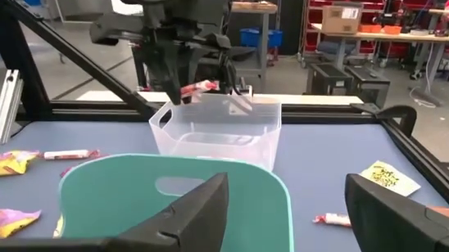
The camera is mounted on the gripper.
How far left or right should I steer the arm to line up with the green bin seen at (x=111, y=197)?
Left 14.7 centimeters.

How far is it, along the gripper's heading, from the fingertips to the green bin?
10.6 centimeters.

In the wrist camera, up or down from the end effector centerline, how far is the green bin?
Down 7.7 centimeters.

